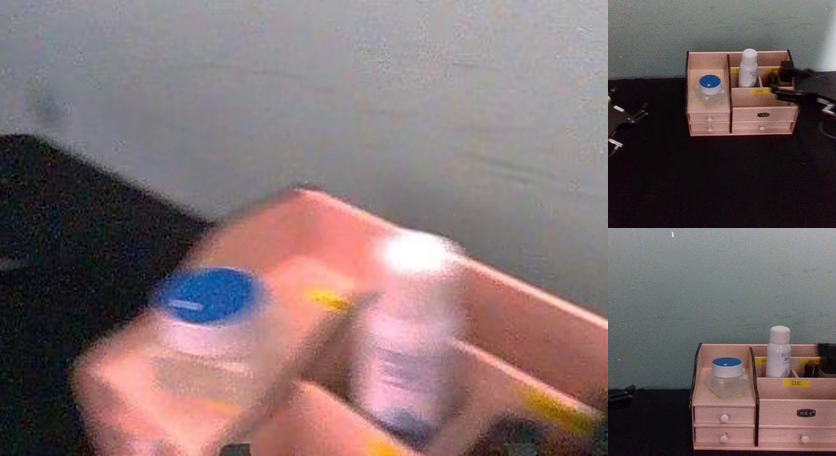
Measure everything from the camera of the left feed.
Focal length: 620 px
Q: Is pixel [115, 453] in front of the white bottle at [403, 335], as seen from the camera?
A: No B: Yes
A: A: No
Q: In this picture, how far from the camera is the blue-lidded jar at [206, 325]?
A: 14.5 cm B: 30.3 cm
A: B: 30.3 cm
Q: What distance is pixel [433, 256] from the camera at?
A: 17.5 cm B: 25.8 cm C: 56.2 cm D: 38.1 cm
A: B: 25.8 cm
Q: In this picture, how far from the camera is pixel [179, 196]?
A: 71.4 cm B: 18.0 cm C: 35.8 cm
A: A: 71.4 cm
